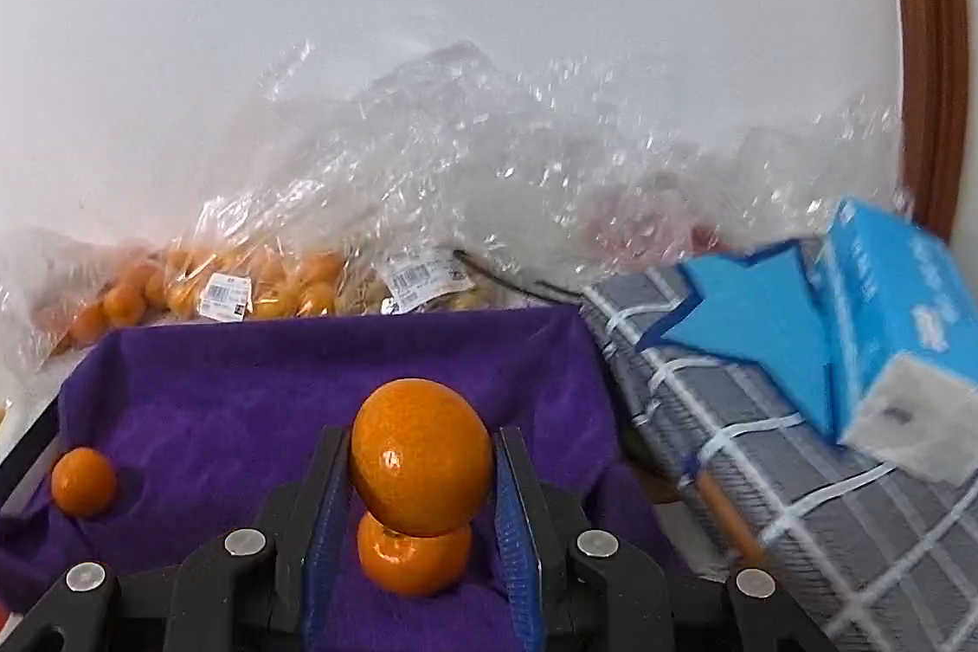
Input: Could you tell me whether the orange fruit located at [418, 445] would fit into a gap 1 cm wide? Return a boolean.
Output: False
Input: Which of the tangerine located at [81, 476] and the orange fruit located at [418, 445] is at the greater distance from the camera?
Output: tangerine
